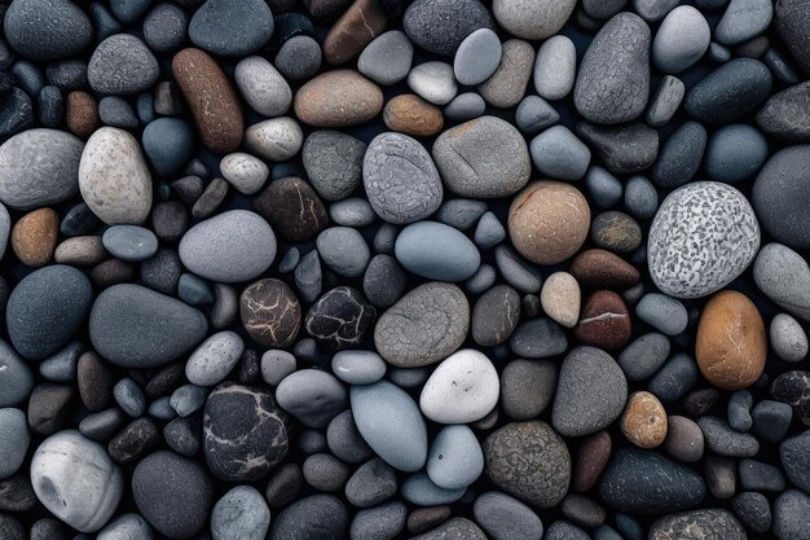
I'm curious how wide the blue-gray stone at (142, 326) is. Use centimetres.

3.8 cm

Give the true size of the blue-gray stone at (142, 326) along its longest axis. Use centimetres.

5.5 cm

The white speckled stone at (701, 240) width? Use centimetres.

4.9 cm

